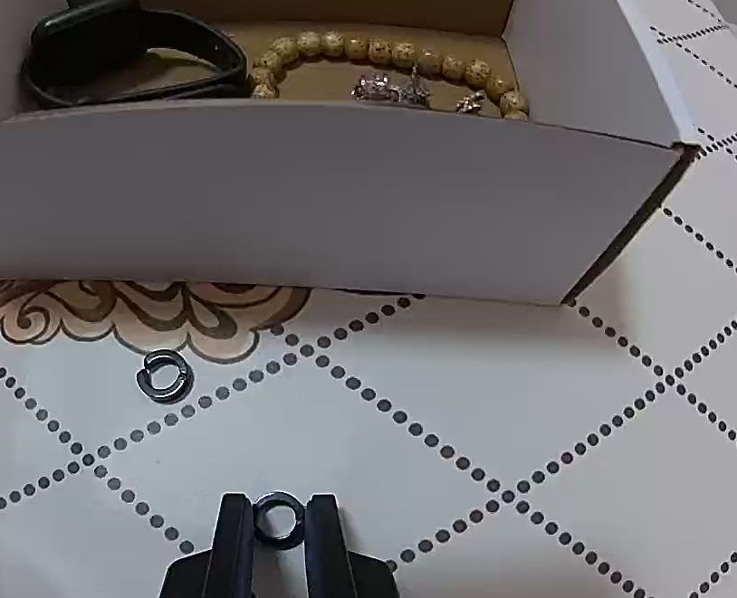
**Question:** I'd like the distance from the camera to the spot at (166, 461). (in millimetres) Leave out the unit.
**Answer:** 127

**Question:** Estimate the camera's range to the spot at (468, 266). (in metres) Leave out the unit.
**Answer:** 0.137

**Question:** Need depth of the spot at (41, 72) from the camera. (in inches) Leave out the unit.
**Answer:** 6.2

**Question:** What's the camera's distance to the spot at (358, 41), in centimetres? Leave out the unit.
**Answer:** 18.3

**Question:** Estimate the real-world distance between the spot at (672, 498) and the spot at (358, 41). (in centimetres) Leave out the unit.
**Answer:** 17.5

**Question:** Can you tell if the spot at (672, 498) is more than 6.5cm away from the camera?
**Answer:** Yes.

